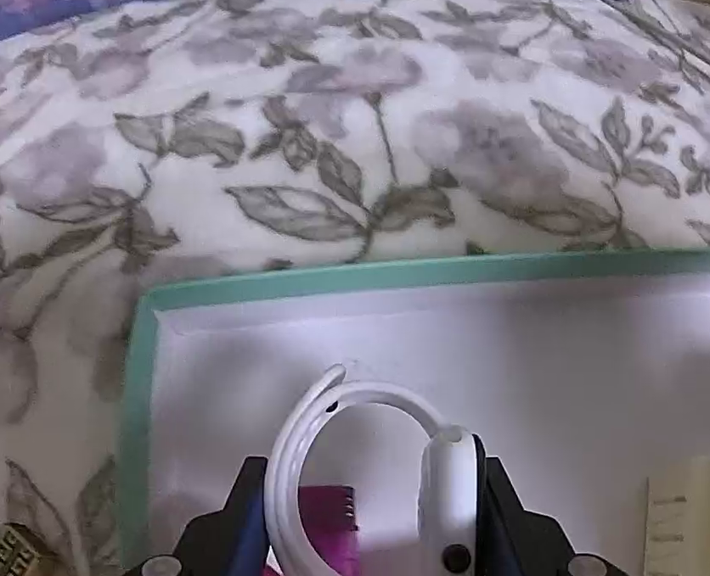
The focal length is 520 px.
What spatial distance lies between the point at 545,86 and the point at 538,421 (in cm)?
18.0

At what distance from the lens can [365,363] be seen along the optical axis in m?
0.18

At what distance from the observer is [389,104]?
24.6 centimetres

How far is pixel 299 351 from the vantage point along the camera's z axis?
18.2 centimetres

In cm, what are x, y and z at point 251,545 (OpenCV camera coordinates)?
(-2.0, 4.8, 8.8)

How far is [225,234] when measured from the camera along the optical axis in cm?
21.0

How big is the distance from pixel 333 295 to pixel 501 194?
3.72 inches

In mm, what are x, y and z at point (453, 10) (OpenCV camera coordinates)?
(61, -177, 294)

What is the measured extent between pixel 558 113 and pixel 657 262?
10.6cm

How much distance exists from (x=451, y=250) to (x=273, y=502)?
0.13 m

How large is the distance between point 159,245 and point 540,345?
0.16 meters

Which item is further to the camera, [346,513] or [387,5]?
[387,5]

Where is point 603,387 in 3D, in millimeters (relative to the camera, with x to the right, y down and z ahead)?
(92, 36, 176)

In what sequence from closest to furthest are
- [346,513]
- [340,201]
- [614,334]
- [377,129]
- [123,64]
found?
[346,513] → [614,334] → [340,201] → [377,129] → [123,64]

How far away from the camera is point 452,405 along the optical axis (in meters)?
0.17

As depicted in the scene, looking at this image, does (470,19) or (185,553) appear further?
(470,19)

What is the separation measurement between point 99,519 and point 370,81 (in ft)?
0.76

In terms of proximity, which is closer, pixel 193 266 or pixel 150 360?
pixel 150 360

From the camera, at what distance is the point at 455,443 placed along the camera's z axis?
95mm

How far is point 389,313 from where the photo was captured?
18.8cm

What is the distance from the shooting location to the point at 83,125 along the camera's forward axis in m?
0.24

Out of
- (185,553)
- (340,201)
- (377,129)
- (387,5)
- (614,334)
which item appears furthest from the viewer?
(387,5)

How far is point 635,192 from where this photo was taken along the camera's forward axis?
225 mm
